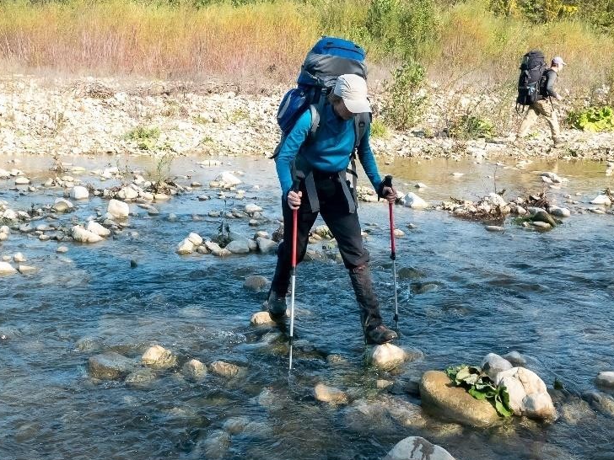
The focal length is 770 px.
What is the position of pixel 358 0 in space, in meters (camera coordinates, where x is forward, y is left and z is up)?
(30.86, -2.09, 9.33)

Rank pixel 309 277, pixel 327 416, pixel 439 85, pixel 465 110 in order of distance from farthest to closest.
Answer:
pixel 439 85, pixel 465 110, pixel 309 277, pixel 327 416

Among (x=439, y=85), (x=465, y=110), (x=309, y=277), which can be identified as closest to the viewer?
(x=309, y=277)

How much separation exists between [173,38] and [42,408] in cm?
2155

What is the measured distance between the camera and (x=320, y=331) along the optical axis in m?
6.78

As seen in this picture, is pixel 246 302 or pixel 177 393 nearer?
pixel 177 393

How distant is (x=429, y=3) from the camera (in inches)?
1072

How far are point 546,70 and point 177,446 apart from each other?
15.0 metres

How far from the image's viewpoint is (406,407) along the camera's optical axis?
17.6ft

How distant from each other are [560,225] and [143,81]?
16.1 m

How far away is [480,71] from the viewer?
24.9 m

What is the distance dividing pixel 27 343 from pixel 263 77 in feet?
61.7

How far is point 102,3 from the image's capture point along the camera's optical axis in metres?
27.3

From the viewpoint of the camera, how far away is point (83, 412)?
201 inches

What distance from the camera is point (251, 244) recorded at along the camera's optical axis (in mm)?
9138

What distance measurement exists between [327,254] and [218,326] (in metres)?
2.62

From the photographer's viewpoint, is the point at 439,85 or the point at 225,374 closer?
the point at 225,374

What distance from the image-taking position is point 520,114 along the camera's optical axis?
67.0 feet

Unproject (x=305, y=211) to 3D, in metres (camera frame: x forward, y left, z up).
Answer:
(6.34, 0.02, 0.15)

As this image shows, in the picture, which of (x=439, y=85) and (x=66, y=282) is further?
(x=439, y=85)

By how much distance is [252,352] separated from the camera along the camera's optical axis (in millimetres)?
6225

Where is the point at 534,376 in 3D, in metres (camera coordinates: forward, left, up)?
(5.45, -1.54, -0.99)

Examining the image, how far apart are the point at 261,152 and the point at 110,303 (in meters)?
10.5
